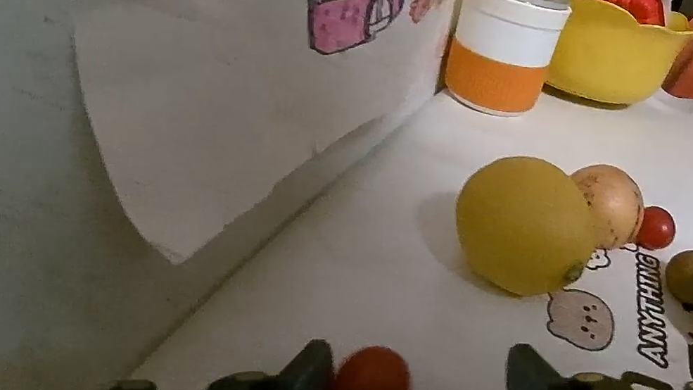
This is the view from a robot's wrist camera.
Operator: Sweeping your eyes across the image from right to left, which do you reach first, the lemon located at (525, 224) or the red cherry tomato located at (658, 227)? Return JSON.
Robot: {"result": "the red cherry tomato"}
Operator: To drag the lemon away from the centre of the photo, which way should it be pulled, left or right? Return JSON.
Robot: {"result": "right"}
